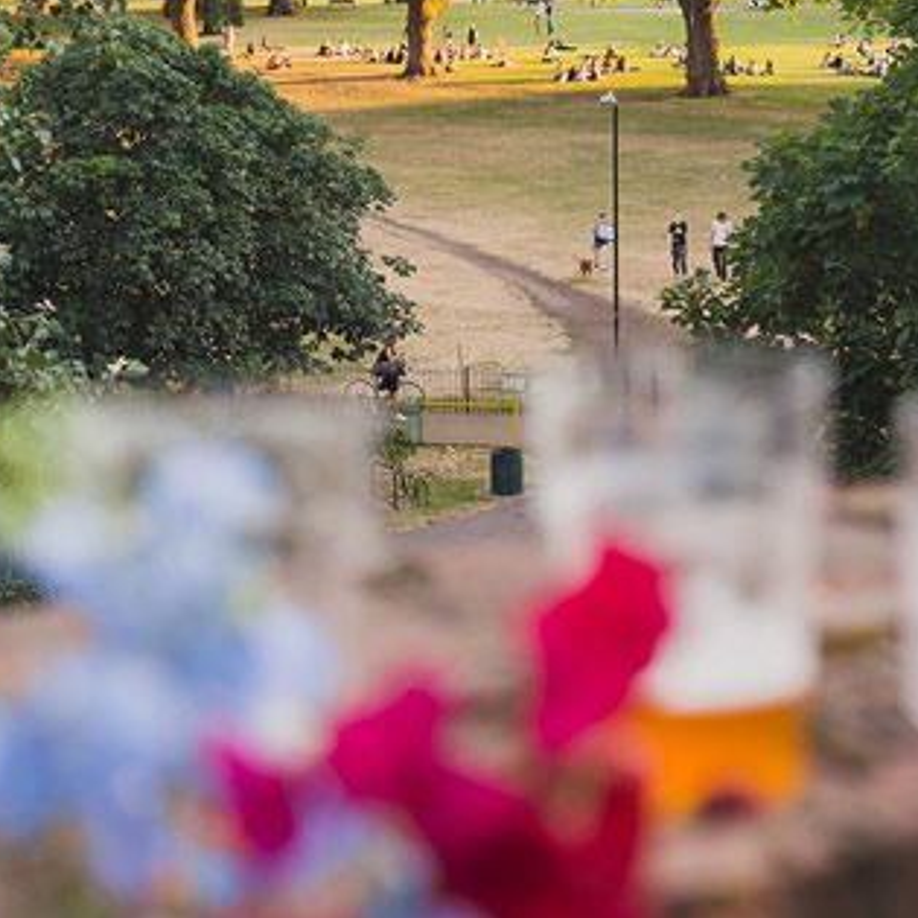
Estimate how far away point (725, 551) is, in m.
1.46
